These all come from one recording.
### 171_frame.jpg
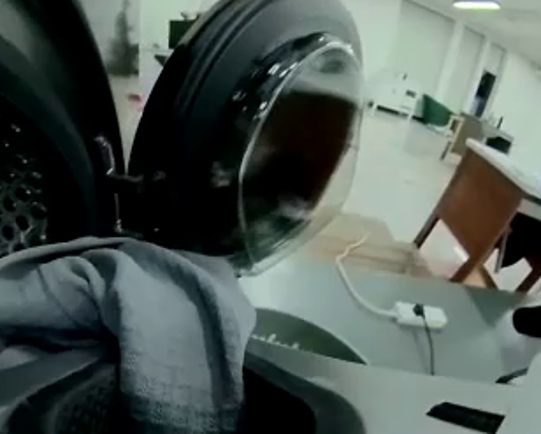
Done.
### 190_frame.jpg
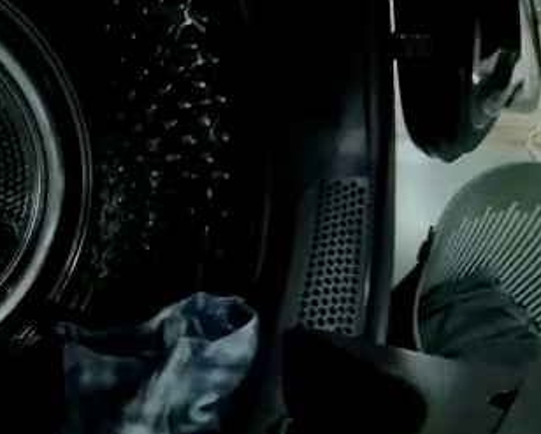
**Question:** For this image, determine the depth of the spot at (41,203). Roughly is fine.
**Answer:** about 313 mm

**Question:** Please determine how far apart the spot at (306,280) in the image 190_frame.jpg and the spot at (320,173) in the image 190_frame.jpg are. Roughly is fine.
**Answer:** about 83 mm

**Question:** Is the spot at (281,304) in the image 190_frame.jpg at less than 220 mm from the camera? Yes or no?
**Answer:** yes

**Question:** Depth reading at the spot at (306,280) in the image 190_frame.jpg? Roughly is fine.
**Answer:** about 180 mm

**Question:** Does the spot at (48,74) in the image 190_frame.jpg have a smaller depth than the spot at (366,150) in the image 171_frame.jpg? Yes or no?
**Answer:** yes

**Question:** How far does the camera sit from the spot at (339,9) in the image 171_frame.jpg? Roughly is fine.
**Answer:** about 296 mm

